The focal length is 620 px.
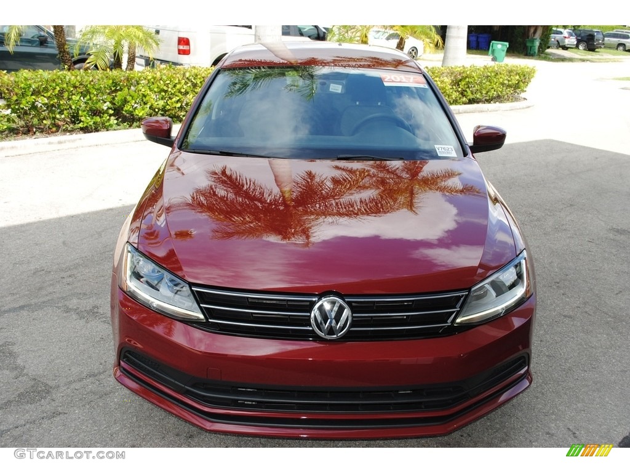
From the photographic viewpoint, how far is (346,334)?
2.32 meters

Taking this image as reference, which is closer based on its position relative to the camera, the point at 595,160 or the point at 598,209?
the point at 598,209

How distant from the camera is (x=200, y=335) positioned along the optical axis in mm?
2326

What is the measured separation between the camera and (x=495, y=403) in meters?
2.52

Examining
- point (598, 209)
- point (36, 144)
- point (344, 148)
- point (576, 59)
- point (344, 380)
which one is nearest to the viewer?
point (344, 380)

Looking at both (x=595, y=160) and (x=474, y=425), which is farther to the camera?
(x=595, y=160)

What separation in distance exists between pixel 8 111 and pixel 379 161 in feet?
25.3

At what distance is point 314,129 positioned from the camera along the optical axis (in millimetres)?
3639

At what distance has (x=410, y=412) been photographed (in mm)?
2354

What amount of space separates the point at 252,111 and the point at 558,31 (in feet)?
150

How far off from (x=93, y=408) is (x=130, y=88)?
692cm

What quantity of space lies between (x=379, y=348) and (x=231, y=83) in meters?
2.37

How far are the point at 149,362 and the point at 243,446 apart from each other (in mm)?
644

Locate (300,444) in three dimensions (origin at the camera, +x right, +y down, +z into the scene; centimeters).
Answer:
(-7, 95, 284)

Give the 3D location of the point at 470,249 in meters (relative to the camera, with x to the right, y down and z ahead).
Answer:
(0.65, 0.05, 2.59)

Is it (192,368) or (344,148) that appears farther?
(344,148)

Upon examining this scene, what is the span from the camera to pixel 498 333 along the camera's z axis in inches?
96.7

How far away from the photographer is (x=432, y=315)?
237 centimetres

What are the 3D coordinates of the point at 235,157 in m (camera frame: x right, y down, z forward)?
(-0.43, -0.43, 3.37)

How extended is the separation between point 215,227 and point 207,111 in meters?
1.47

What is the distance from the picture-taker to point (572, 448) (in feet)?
9.37

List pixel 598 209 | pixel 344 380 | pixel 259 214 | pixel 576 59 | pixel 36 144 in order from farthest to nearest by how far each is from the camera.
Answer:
pixel 576 59 → pixel 36 144 → pixel 598 209 → pixel 259 214 → pixel 344 380

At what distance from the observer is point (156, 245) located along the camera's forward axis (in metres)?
2.55
